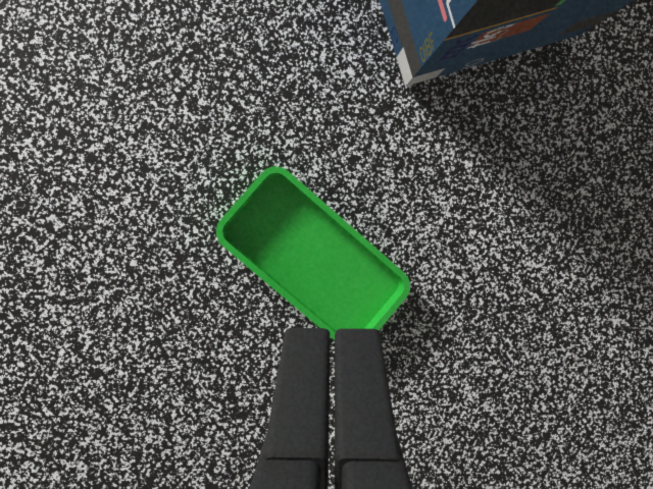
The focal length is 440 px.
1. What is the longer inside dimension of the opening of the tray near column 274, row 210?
0.063 metres
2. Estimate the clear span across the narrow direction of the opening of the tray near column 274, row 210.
0.030 metres
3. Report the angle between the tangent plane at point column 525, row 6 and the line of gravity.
0 deg
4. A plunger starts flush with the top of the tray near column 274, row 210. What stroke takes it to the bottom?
0.008 metres
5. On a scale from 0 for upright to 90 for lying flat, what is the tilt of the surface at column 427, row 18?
0 deg
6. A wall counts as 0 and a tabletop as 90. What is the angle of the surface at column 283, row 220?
90 deg
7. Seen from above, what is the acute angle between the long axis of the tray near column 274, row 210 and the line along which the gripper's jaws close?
40 deg
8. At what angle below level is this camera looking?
84 deg
